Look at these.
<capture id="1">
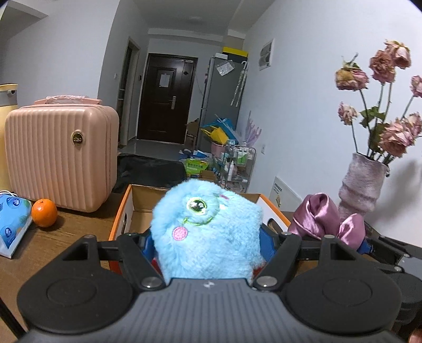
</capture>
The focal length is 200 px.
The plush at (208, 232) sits 115 mm from the camera.
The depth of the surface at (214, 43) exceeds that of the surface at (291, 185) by 2612 mm.
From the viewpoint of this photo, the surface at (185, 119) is 4577 mm away.
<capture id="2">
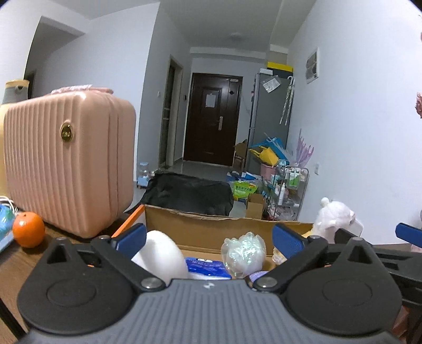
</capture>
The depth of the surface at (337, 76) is 1142 mm.
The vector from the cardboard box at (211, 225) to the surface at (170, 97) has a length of 3772 mm.
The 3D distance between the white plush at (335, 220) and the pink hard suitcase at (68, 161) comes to 371 mm.
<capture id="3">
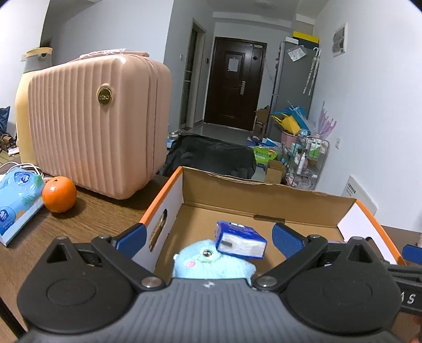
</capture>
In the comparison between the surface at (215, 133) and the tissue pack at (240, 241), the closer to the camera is the tissue pack at (240, 241).
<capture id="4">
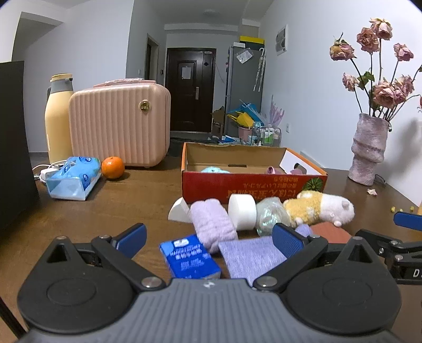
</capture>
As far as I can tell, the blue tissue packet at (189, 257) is 228 mm from the camera.
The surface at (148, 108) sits 468 mm from the camera.
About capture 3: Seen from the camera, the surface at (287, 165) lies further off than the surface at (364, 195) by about 1186 mm.
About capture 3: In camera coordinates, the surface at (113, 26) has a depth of 2021 mm.
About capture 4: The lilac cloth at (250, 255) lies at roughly 223 mm from the camera.
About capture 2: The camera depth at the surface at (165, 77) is 2919 mm.
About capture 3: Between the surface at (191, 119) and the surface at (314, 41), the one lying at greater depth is the surface at (191, 119).
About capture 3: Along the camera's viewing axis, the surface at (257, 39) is 3527 mm out.
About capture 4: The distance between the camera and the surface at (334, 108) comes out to 1043 mm.
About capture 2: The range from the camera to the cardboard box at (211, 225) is 294 mm.
